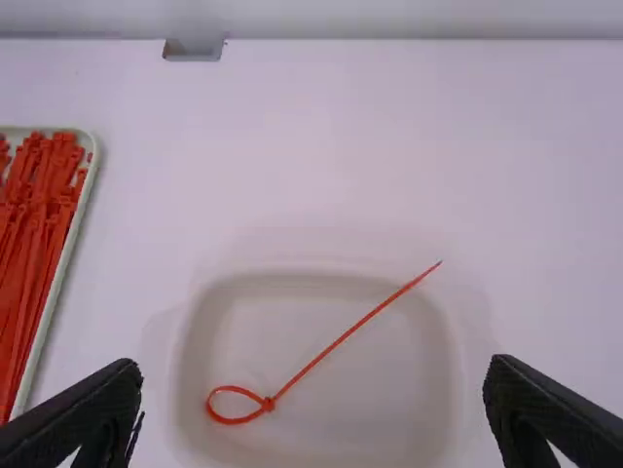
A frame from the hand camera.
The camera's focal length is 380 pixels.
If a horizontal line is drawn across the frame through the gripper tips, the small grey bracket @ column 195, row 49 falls above it.
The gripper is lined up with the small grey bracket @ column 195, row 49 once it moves 13.1 cm left and 7.8 cm up.
